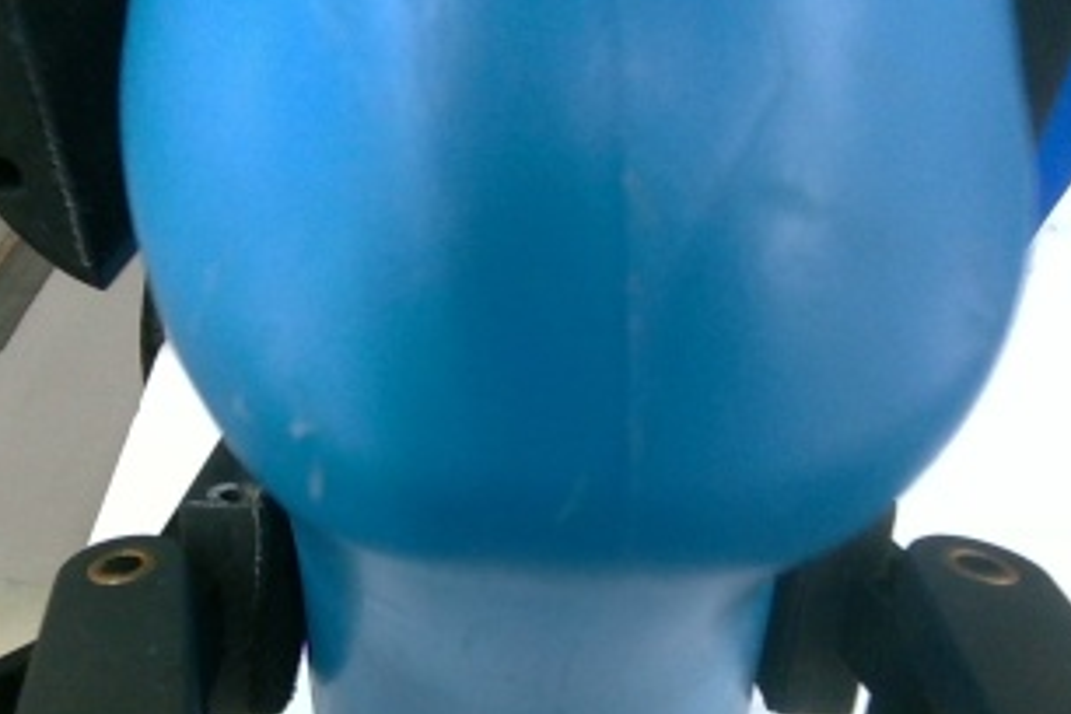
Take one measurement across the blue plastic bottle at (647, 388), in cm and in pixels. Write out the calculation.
Physical size ≈ 5.6 cm
Edge pixels: (197, 388), (978, 388)
Size in the image = 978 − 197 = 781 px
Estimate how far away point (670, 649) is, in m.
0.067
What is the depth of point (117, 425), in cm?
117.6
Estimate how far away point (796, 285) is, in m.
0.047
